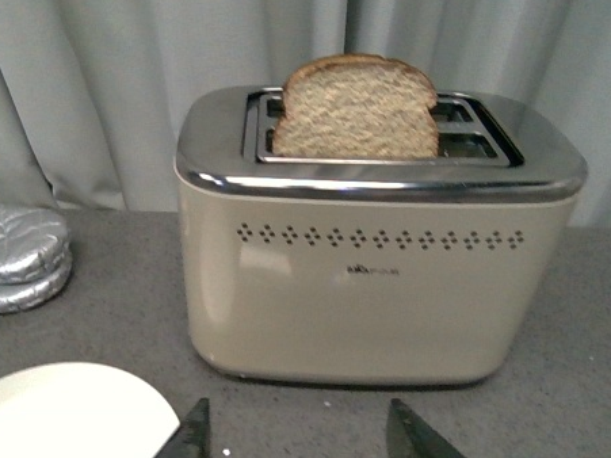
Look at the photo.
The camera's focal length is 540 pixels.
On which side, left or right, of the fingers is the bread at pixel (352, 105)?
Right

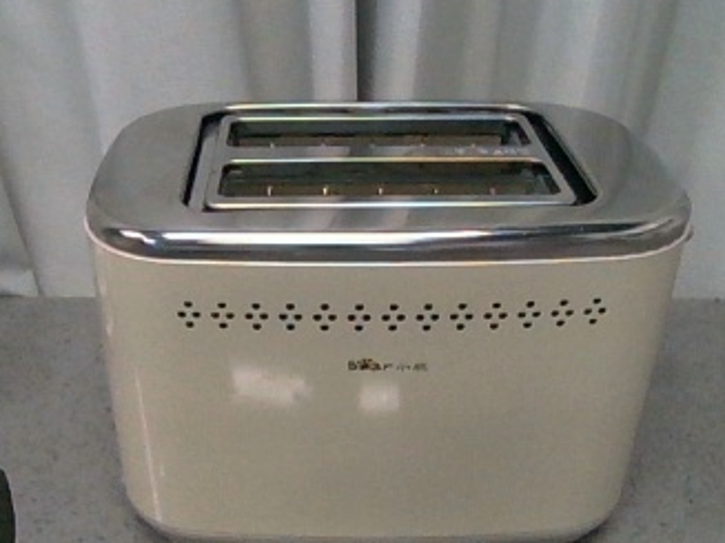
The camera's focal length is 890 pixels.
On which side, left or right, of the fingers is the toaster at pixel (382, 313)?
Right

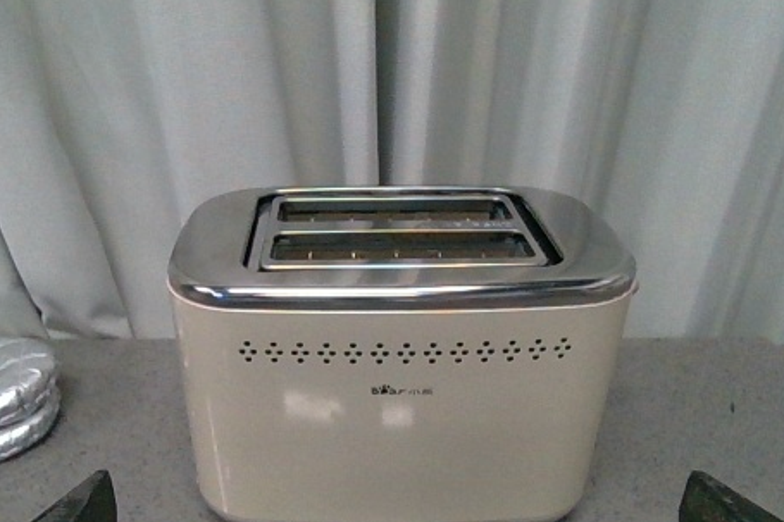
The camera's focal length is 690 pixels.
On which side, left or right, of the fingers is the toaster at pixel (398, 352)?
Right

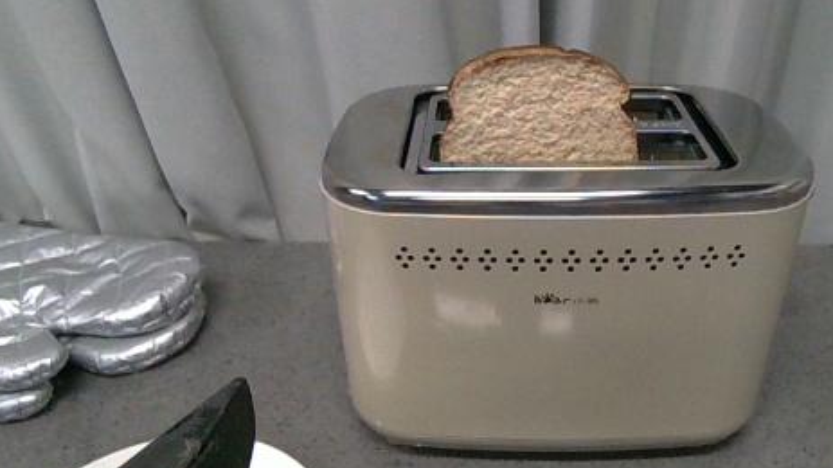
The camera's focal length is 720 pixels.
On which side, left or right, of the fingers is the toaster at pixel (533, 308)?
Right

